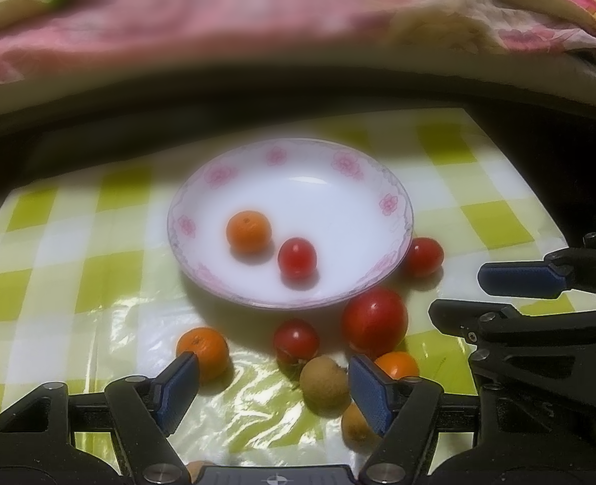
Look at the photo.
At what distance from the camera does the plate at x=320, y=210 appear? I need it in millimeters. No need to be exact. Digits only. 309
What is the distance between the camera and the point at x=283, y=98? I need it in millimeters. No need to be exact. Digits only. 357
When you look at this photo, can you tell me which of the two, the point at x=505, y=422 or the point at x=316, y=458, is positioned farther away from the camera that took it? point at x=316, y=458
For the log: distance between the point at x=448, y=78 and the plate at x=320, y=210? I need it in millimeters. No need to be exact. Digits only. 221
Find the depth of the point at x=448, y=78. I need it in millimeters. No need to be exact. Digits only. 365
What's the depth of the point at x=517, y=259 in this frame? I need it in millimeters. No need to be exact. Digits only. 281
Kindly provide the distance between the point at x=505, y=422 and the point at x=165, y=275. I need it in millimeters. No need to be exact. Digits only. 250
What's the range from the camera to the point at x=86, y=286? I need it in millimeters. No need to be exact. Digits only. 263
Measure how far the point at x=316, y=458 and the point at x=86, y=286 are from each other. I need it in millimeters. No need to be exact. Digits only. 213
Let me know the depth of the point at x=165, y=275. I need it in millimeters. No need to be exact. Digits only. 273
